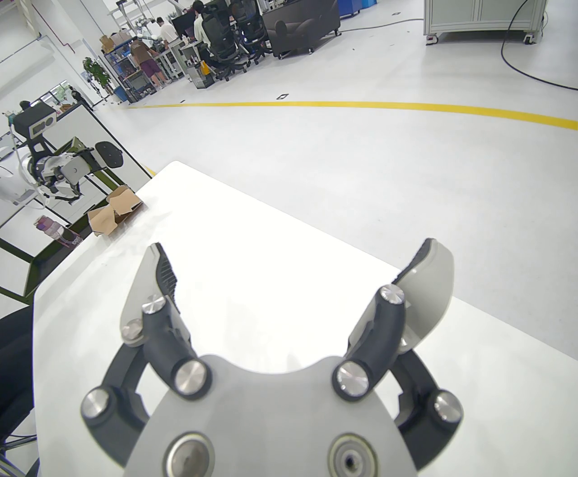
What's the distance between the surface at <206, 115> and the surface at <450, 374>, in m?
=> My estimate is 2.849 meters.
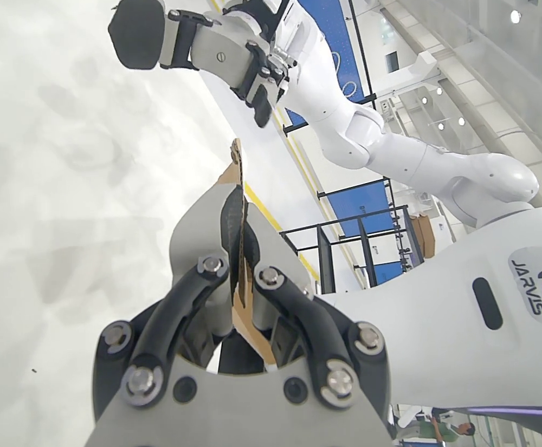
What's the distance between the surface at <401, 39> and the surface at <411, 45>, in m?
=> My estimate is 0.238 meters.
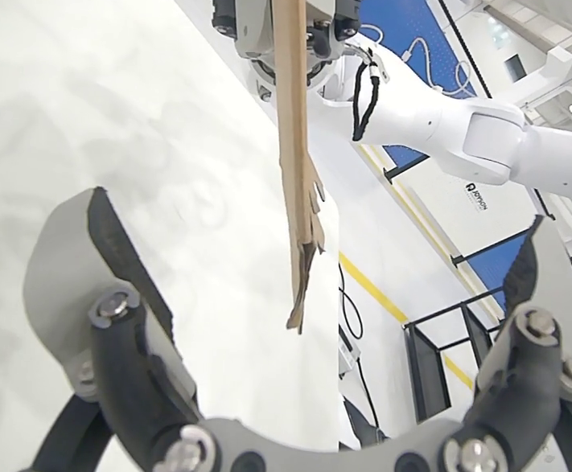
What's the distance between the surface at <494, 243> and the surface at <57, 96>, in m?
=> My estimate is 3.941 meters.
